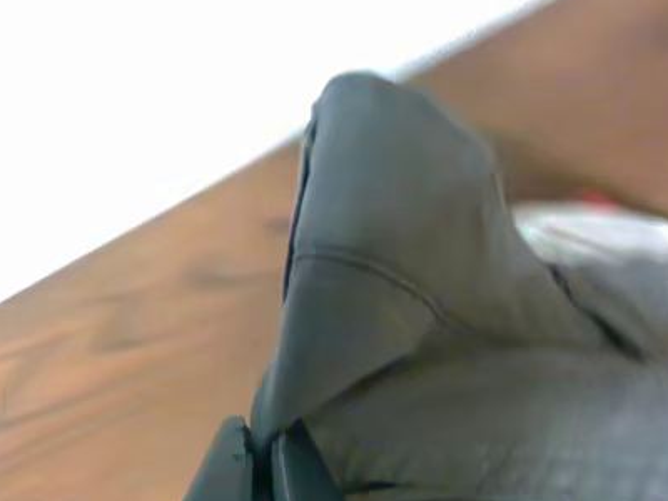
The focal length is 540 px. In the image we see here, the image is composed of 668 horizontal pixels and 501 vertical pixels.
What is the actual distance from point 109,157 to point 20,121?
75mm

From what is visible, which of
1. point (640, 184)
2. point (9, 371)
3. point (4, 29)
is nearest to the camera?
point (4, 29)

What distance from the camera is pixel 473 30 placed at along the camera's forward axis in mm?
461

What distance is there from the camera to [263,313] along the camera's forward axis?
1.359 ft

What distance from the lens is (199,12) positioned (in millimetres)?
332

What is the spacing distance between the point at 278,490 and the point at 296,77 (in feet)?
1.277

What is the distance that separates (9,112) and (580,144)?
387mm

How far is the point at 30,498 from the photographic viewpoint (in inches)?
15.65

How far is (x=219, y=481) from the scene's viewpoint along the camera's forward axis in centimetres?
6.7

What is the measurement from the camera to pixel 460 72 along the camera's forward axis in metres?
0.449

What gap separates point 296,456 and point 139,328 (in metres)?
0.388

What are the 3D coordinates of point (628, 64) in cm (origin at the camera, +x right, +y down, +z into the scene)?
(21.0, -13.4, 42.4)

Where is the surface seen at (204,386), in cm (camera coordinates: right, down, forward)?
(-9.9, 10.4, 40.3)

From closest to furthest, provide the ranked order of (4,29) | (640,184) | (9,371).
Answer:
(4,29) → (640,184) → (9,371)

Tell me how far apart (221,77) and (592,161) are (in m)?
0.265

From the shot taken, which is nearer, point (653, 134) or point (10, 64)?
point (10, 64)

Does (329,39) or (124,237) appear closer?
(329,39)

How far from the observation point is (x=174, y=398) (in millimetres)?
404

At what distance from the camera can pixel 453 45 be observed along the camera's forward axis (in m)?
0.460

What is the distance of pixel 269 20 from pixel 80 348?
301mm

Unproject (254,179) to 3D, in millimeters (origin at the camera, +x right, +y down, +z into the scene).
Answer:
(-68, -60, 456)

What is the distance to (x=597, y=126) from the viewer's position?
0.412 meters

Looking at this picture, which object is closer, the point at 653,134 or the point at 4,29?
the point at 4,29
